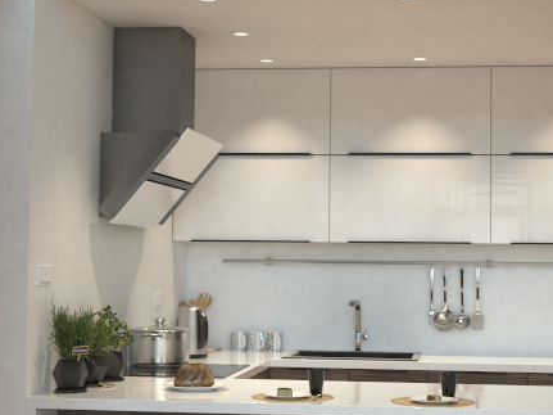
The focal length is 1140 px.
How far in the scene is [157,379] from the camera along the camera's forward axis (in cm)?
480

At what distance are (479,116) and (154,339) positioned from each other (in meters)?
2.12

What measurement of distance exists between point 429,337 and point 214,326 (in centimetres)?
122

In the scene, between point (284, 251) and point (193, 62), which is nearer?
point (193, 62)

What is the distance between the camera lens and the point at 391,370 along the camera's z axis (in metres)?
5.75

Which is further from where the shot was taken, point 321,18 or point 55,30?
point 321,18

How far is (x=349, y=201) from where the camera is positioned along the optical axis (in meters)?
6.11

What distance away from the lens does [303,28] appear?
5143mm

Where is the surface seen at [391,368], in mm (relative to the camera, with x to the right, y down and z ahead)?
(586, 813, 5749)

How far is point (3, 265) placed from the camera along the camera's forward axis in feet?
13.8

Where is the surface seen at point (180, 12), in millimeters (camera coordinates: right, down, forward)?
(-407, -827, 4843)

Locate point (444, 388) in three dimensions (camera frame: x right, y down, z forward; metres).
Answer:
(0.62, 0.66, 4.14)

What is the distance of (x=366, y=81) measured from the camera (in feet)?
20.1

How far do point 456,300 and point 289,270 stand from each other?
3.13 feet

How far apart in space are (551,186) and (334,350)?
1.52 meters

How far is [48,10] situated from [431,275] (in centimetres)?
282

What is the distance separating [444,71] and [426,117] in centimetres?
27

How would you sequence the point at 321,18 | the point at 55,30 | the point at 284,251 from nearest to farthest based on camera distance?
the point at 55,30 < the point at 321,18 < the point at 284,251

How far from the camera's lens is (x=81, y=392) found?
4.32m

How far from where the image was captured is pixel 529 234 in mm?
5945

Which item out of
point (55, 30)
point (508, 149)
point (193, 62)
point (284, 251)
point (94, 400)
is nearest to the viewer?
point (94, 400)

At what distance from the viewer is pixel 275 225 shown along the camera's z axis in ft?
20.2

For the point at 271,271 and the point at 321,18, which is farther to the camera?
the point at 271,271
